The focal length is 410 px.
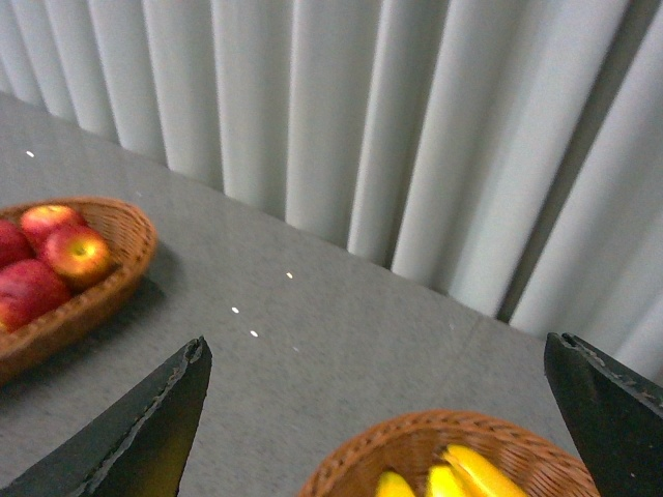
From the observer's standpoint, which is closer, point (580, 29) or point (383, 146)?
point (580, 29)

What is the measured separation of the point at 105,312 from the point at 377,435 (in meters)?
0.322

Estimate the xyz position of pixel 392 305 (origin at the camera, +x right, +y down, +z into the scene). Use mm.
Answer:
(78, 68, 537)

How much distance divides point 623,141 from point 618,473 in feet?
1.284

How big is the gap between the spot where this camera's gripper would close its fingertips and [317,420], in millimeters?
320

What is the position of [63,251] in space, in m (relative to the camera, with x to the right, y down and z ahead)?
(-0.284, -0.003, 0.433)

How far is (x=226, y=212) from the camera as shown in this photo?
27.02 inches

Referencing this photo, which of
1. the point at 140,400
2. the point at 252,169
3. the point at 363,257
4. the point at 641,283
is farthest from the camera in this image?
the point at 252,169

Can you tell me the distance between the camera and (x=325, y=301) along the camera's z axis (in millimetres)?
530

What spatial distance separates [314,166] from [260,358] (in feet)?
0.953

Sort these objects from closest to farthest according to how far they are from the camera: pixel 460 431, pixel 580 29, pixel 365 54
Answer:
pixel 460 431, pixel 580 29, pixel 365 54

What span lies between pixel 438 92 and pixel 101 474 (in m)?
0.459

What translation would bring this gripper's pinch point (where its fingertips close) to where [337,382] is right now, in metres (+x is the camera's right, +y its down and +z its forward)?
(-0.003, 0.111, 0.327)

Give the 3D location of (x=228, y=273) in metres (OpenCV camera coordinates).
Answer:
(-0.140, 0.028, 0.556)

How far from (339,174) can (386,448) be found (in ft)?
1.293

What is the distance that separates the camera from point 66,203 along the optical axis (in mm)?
534

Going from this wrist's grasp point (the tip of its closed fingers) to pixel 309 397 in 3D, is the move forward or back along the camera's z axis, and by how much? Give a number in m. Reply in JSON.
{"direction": "forward", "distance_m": 0.309}

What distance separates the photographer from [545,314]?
1.634 ft

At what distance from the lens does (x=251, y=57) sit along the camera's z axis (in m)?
0.575

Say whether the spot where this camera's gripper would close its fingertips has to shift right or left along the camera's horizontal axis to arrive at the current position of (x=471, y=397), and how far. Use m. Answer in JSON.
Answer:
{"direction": "right", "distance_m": 0.137}

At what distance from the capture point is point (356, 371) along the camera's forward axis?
1.451 feet

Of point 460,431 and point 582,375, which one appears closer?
point 582,375

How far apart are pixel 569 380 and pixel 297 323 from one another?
1.368ft

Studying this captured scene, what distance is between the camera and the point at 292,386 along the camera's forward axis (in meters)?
0.418

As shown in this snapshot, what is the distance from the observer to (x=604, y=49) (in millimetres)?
354

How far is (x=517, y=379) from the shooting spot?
0.451m

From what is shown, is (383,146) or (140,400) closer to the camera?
(140,400)
